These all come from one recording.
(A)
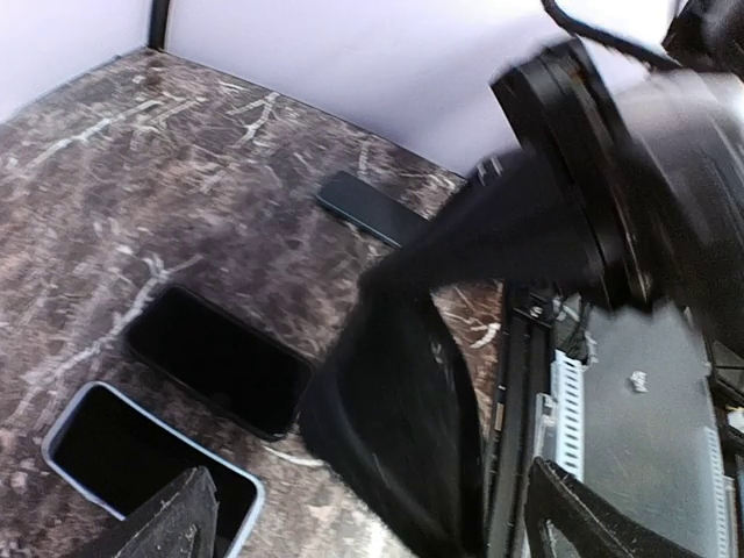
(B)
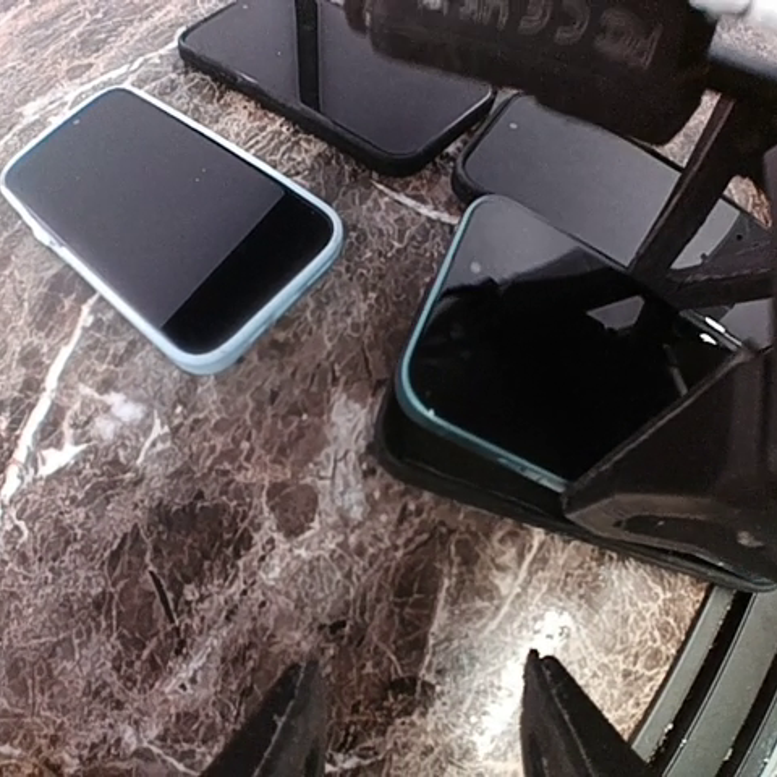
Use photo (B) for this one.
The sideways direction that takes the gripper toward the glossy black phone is right.
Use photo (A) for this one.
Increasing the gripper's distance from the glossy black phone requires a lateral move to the right.
